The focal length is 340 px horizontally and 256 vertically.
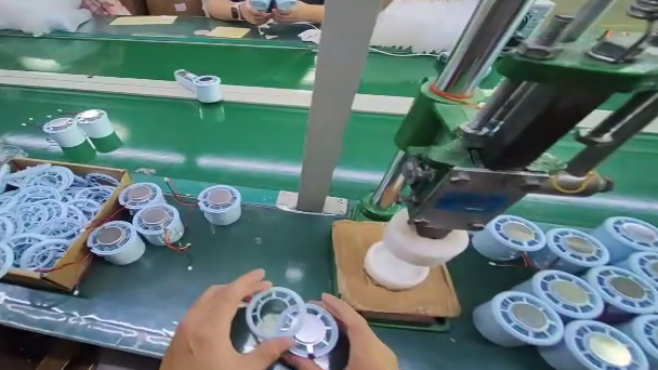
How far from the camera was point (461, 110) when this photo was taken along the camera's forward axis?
0.933 feet

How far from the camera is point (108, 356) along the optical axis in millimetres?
560

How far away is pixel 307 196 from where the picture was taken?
1.500ft

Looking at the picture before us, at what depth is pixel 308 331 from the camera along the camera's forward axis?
342 millimetres

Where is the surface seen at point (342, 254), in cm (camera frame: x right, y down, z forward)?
(1.1, 10.6, 42.2)

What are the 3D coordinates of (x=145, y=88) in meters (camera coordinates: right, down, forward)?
(-0.421, -0.294, 0.693)

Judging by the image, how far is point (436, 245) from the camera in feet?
1.052

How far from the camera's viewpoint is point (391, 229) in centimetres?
32.8

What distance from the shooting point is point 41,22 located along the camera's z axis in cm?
86.9

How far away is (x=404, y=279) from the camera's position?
0.399m

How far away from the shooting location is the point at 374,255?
15.72 inches
